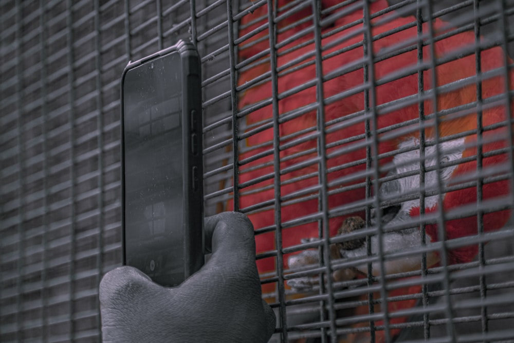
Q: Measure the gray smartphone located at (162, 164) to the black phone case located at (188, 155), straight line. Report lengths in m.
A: The vector from the gray smartphone located at (162, 164) to the black phone case located at (188, 155) has a length of 0.03 meters.
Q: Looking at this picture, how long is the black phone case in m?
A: A ruler laid along the black phone case would read about 0.15 meters.
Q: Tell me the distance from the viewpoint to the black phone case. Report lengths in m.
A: From where the picture was taken, the black phone case is about 0.58 meters away.
